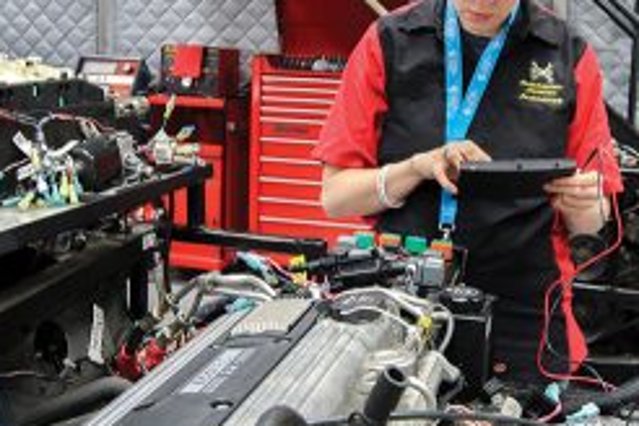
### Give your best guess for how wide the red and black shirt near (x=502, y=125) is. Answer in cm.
It's about 43.1 centimetres across.

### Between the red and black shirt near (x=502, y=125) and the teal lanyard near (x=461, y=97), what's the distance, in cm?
About 8.3 centimetres, straight-line.

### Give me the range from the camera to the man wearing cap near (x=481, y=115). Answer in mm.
I'd say 1727 millimetres.

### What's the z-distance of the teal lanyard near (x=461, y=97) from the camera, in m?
1.726 metres or so.

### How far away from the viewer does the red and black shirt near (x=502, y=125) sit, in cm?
It's roughly 171.6 centimetres from the lens.

